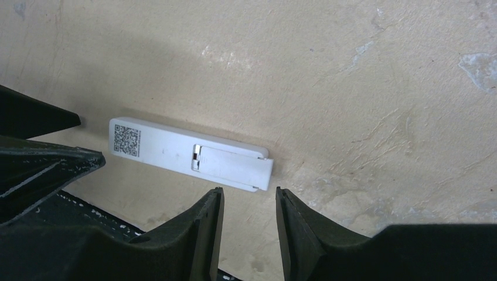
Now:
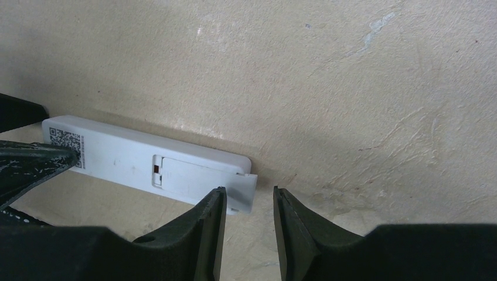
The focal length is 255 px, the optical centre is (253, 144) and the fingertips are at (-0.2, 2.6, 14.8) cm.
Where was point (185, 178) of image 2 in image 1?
[218, 163]
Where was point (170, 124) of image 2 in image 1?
[206, 123]
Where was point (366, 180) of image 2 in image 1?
[358, 166]
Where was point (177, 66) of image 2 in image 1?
[214, 79]
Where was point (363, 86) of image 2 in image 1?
[352, 93]
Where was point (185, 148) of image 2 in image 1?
[218, 140]
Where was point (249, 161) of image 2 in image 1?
[267, 151]
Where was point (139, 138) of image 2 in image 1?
[183, 132]
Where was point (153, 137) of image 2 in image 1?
[193, 132]
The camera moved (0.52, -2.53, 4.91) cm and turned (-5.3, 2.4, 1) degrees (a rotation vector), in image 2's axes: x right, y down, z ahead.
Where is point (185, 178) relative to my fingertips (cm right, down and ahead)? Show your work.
In image 1: (218, 163)
Lens distortion: small
Corrected for the turn = (218, 163) rotated by (5.3, -2.4, -1) degrees = (207, 140)
Disparity in y = 140 - 178 = -38 px
Pixels from centre = 140 - 144 = -4 px
Depth = (focal length · move down - pixels from centre · move ahead) / disparity = (255 · (-2.53) - (-4) · 4.91) / (-38) = (-645.15 - (-19.64)) / (-38) = -625.51 / (-38) = 16.5 cm
Right of the camera = (x - centre x) · depth / focal length = (185 - 253) · 16.5 / 255 = -4.4 cm
Down from the camera = (y - centre y) · depth / focal length = (178 - 144) · 16.5 / 255 = 2.2 cm
From the fingertips = (right, down, depth) - fingertips = (-4.4, 2.2, 16.5) - (-0.2, 2.6, 14.8) = (-4.2, -0.4, 1.7) cm
Between the fingers? maybe
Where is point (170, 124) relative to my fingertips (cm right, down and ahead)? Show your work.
In image 1: (206, 123)
Lens distortion: small
Corrected for the turn = (206, 123) rotated by (5.3, -2.4, -1) degrees = (194, 100)
Disparity in x = 194 - 170 = 24 px
Pixels from centre = 194 - 253 = -59 px
Depth = (focal length · move right - pixels from centre · move ahead) / disparity = (255 · 0.52 - (-59) · 4.91) / 24 = (132.6 - (-289.69)) / 24 = 422.29 / 24 = 17.6 cm
Right of the camera = (x - centre x) · depth / focal length = (170 - 253) · 17.6 / 255 = -5.7 cm
Down from the camera = (y - centre y) · depth / focal length = (124 - 144) · 17.6 / 255 = -1.4 cm
From the fingertips = (right, down, depth) - fingertips = (-5.7, -1.4, 17.6) - (-0.2, 2.6, 14.8) = (-5.5, -4.0, 2.8) cm
Between the fingers? no
